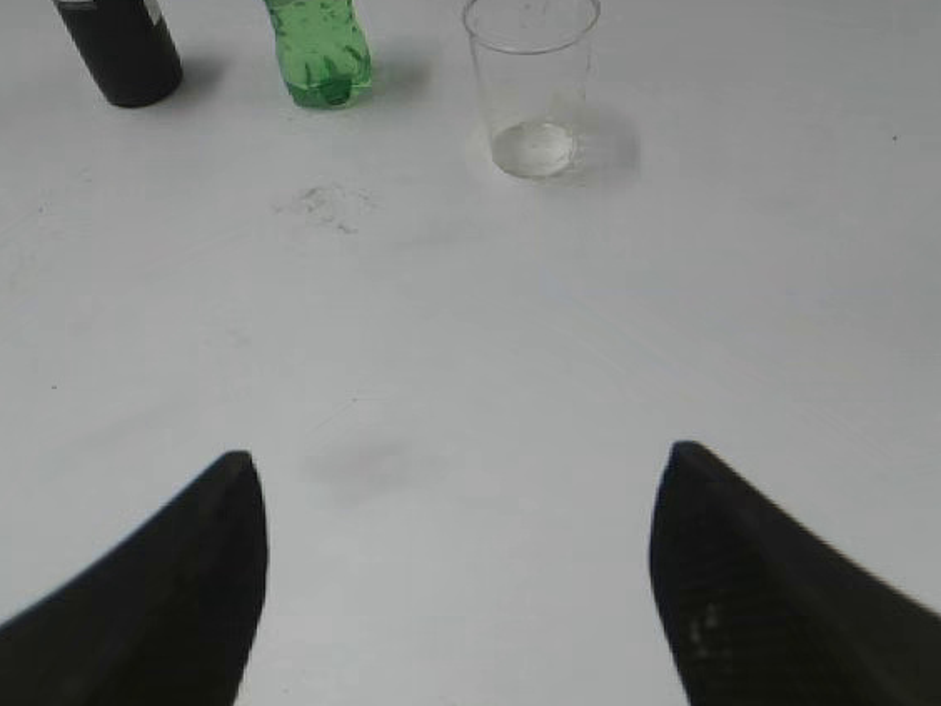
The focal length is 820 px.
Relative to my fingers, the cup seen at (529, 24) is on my right.
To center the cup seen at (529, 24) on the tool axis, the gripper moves 4.7 cm to the right and 4.5 cm up.
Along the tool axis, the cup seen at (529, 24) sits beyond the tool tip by 40.4 cm.
